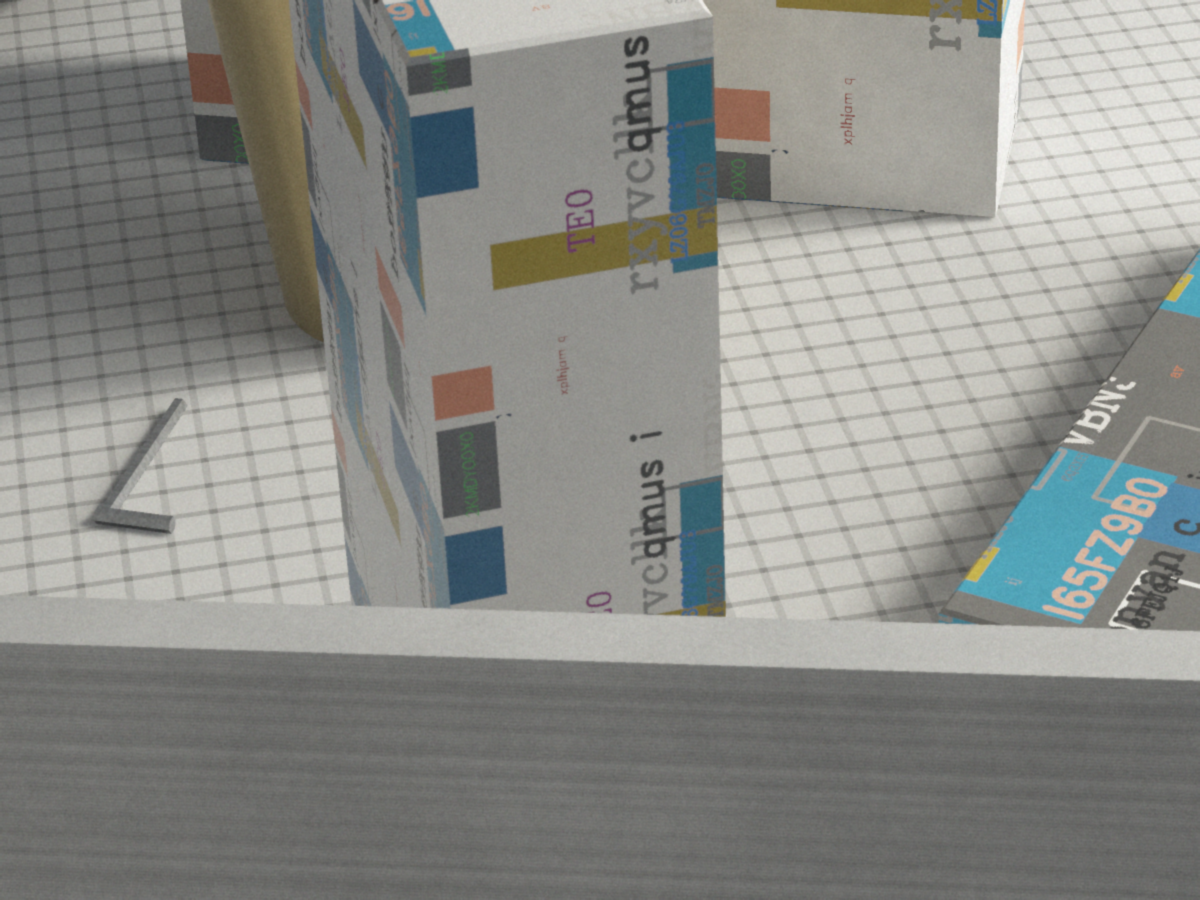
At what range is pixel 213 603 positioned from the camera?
42.6 cm

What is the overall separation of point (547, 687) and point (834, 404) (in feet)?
0.87

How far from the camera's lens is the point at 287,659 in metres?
0.42

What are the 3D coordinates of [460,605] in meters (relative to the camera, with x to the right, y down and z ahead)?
(-0.020, 0.022, 0.461)

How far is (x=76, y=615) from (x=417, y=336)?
0.06 m

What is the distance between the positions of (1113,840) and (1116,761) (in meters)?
0.01

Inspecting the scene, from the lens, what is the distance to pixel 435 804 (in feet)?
1.41

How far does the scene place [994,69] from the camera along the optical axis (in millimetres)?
710

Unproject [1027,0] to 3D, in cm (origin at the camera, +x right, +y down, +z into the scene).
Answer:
(10.7, -11.2, 81.9)

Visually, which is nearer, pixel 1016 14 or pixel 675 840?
pixel 675 840

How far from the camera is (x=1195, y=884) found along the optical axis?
0.42 metres

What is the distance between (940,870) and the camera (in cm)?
42.7

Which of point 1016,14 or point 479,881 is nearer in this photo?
point 479,881

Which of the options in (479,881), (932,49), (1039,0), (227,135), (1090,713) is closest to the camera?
(1090,713)

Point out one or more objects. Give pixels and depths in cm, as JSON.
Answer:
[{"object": "hex key", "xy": [133, 475], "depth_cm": 65.7}]

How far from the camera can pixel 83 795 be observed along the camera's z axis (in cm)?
43.5

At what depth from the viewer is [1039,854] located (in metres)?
0.42

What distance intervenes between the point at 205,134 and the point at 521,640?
36.8cm
